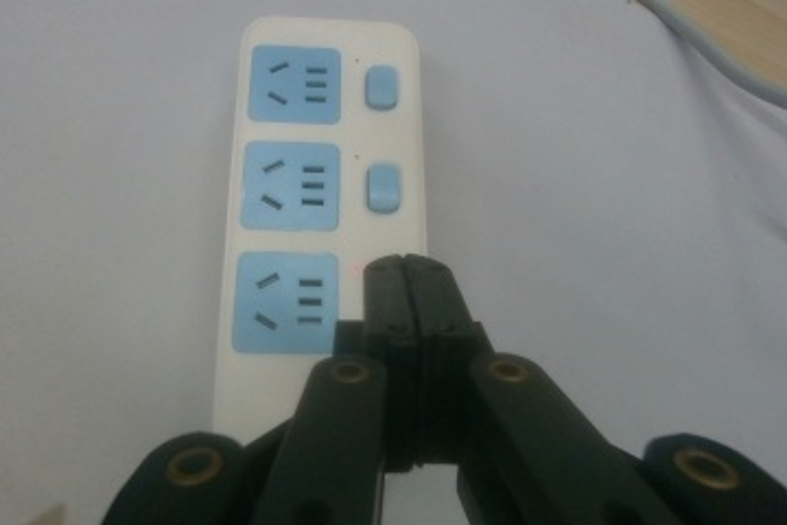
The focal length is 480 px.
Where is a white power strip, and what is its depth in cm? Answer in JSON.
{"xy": [326, 184], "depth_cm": 17.0}
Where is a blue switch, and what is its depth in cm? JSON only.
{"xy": [385, 189], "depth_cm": 17.0}
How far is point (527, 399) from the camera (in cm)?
6.6
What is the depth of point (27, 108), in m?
0.199
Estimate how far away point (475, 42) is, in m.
0.229
